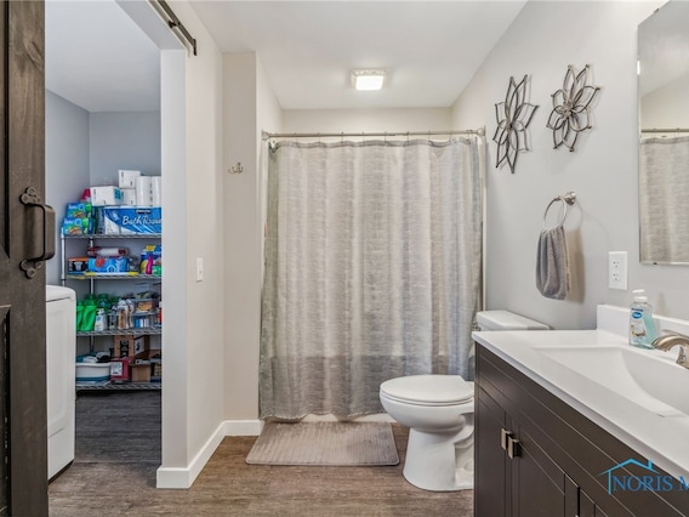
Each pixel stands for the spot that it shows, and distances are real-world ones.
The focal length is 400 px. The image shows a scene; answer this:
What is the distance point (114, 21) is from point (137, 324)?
226 centimetres

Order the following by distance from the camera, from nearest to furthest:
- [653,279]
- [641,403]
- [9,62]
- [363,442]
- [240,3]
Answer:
[9,62], [641,403], [653,279], [240,3], [363,442]

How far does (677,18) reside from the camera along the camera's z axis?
112 cm

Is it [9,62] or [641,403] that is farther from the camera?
[641,403]

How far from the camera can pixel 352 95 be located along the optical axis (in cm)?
326

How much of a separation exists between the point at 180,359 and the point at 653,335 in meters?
1.94

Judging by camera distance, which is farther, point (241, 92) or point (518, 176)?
point (241, 92)

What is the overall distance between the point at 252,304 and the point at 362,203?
38.2 inches

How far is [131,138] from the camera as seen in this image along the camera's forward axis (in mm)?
3708

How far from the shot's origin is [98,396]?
3.36 meters

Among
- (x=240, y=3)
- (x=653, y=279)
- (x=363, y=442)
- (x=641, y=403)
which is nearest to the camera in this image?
(x=641, y=403)

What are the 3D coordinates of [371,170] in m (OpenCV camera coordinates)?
(0.18, -0.58, 2.64)

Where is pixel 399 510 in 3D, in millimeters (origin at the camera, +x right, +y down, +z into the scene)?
(249, 1133, 1791)

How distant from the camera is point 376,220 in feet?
8.63

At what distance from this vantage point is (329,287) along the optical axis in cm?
264

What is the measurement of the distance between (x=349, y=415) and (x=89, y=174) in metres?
3.17

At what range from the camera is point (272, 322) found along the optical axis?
2632 millimetres

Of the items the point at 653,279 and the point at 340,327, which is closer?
the point at 653,279

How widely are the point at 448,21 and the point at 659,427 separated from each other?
223 cm

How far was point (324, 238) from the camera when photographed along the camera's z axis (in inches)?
104

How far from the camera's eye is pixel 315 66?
2.76 meters

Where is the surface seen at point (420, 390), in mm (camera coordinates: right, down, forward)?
(384, 666, 2012)

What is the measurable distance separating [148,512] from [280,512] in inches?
23.4
